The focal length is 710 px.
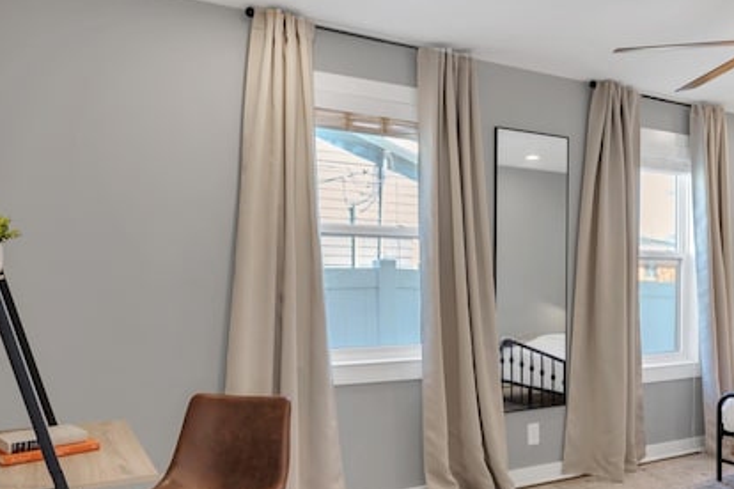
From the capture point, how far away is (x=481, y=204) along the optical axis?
153 inches

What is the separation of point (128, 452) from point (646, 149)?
12.8ft

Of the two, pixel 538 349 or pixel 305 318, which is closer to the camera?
pixel 305 318

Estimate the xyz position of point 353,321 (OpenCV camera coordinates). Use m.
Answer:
(-0.07, 0.41, 3.79)

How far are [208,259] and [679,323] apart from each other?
3.42m

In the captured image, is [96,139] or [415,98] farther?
[415,98]

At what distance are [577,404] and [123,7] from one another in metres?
3.25

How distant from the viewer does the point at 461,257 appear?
3802mm

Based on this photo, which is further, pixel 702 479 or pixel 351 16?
pixel 702 479

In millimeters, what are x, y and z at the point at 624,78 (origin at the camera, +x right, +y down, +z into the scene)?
(1603, -1029, 4360)

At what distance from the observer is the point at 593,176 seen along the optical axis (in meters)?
4.32

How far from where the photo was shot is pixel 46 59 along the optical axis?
314 cm

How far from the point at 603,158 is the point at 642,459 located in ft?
6.53

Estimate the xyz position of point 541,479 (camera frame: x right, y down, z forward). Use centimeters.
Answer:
(106, 142, 418)

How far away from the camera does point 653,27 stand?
3.50m

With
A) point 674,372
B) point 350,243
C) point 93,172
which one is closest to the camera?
point 93,172

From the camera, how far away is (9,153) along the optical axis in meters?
3.06

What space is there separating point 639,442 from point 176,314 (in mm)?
3003

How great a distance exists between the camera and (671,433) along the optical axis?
4.72 metres

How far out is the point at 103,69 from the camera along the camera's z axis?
127 inches

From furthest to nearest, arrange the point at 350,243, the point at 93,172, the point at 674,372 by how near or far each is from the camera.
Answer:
the point at 674,372 → the point at 350,243 → the point at 93,172

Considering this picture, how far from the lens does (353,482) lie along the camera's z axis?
366cm

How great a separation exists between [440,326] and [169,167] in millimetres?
1555
